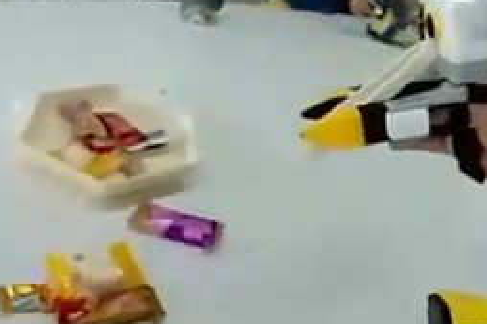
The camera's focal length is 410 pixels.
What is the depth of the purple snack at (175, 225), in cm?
39.2
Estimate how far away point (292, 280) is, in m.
0.349
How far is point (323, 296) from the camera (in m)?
0.336
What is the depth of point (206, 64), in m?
0.796
